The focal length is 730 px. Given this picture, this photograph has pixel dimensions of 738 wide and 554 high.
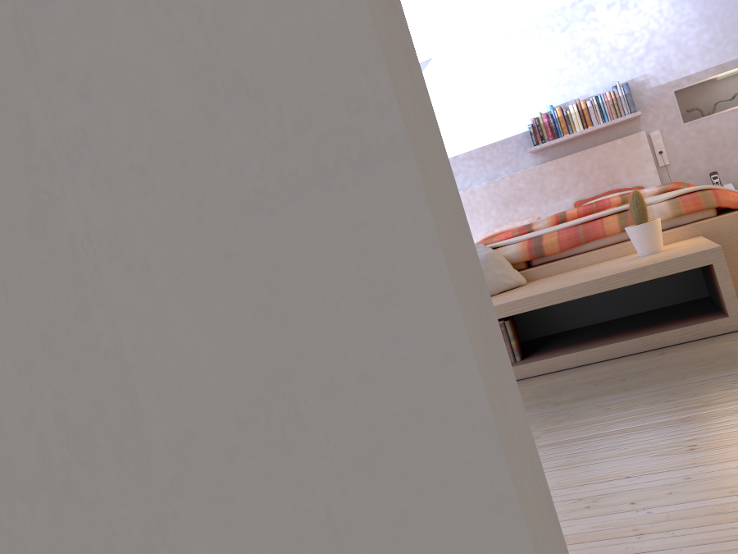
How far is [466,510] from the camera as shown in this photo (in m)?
0.92

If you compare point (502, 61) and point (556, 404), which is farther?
point (502, 61)

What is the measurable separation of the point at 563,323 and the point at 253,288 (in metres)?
2.56

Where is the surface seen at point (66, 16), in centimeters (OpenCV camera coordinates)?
(-44, -37, 103)

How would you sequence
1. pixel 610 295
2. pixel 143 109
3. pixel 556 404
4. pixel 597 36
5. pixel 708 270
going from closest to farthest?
pixel 143 109, pixel 556 404, pixel 708 270, pixel 610 295, pixel 597 36

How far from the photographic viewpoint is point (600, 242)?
11.3 ft

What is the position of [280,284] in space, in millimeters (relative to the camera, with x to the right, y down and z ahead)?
(-118, 10, 970)

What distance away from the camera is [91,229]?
106 cm

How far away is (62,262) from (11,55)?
12.5 inches

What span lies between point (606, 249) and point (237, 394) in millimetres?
2641

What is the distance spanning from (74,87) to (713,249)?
2.26 metres

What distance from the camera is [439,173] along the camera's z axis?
1.00m

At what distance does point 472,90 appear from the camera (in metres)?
6.40

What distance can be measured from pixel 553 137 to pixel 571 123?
0.58 ft

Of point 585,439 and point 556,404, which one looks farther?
point 556,404

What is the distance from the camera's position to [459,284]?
3.06 ft

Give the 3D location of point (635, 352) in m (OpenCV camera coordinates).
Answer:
(0.98, 0.28, 2.71)

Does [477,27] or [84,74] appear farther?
[477,27]

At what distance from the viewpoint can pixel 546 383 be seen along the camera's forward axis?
2667 mm

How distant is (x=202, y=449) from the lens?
1.04m

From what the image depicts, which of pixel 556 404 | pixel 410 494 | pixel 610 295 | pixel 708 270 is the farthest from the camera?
pixel 610 295

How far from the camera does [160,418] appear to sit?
1.05 metres

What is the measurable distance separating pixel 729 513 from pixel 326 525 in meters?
0.76
